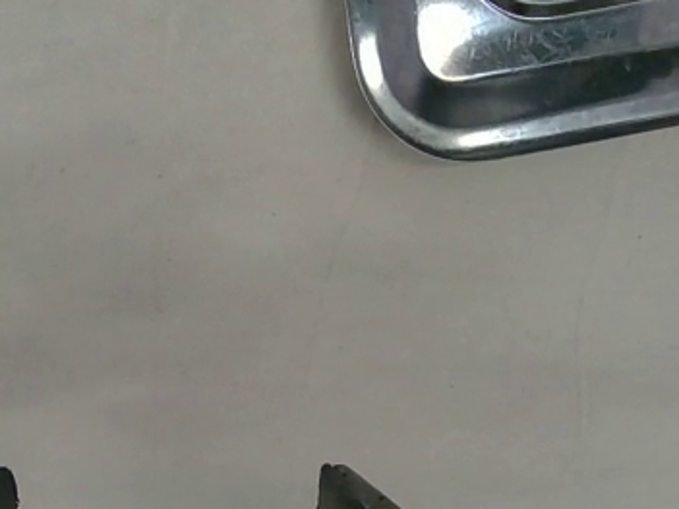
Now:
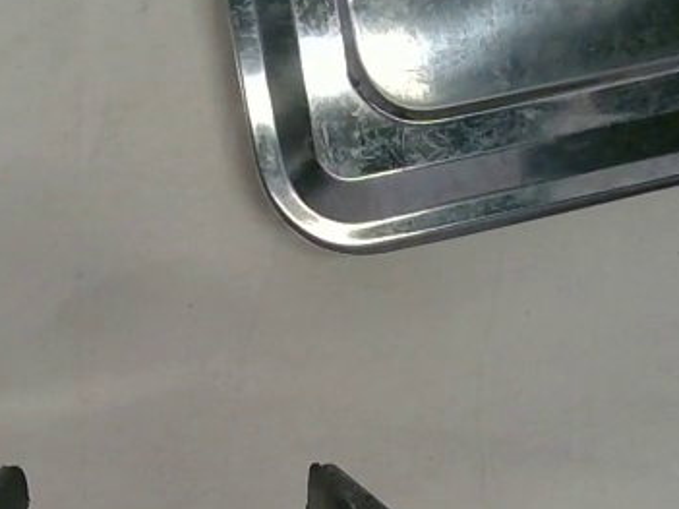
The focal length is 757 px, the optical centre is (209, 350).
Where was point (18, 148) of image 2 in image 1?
[100, 35]
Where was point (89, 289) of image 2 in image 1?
[169, 191]
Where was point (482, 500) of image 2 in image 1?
[575, 439]
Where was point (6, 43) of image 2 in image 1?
out of view
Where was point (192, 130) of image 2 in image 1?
[285, 21]
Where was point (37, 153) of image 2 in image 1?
[120, 42]
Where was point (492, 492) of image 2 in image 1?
[586, 431]
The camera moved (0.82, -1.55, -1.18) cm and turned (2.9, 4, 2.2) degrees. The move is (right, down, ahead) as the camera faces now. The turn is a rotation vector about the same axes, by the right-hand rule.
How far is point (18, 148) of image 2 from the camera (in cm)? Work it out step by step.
In image 1: (100, 35)
Lens distortion: small
With the camera's turn undone = (100, 35) rotated by (-2.9, -4, -2.2) degrees = (37, 81)
Disparity in y = 81 − 148 = -67 px
Pixels from centre = 81 − 350 = -269 px
Depth = (focal length × move down − pixels from centre × move ahead) / disparity = (757 × (-1.55) − (-269) × (-1.18)) / (-67) = (-1173.35 − 317.42) / (-67) = -1490.77 / (-67) = 22.3 cm
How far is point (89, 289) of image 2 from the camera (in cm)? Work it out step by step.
In image 1: (169, 191)
Lens distortion: small
With the camera's turn undone = (169, 191) rotated by (-2.9, -4, -2.2) degrees = (111, 232)
Disparity in y = 232 − 289 = -57 px
Pixels from centre = 232 − 350 = -118 px
Depth = (focal length × move down − pixels from centre × move ahead) / disparity = (757 × (-1.55) − (-118) × (-1.18)) / (-57) = (-1173.35 − 139.24) / (-57) = -1312.59 / (-57) = 23.0 cm
